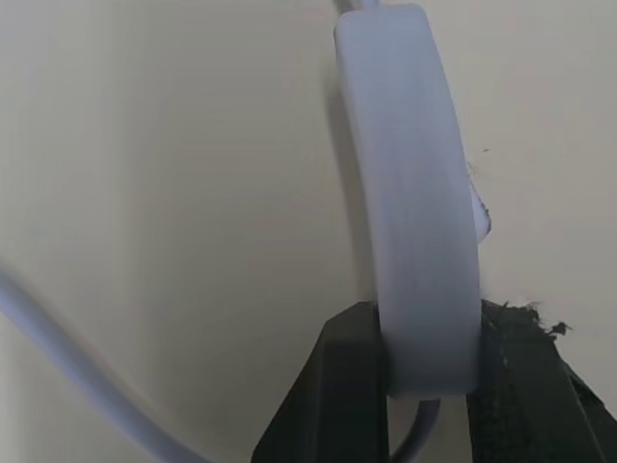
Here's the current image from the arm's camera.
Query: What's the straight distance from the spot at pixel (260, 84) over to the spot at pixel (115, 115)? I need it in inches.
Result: 1.2 inches
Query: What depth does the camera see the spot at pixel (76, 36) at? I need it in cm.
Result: 12.7 centimetres
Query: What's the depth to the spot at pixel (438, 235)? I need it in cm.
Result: 7.7 centimetres
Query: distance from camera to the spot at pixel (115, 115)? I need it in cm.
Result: 12.3 centimetres
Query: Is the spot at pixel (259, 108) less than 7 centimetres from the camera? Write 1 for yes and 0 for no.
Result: 0
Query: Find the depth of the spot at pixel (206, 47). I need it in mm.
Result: 121 millimetres
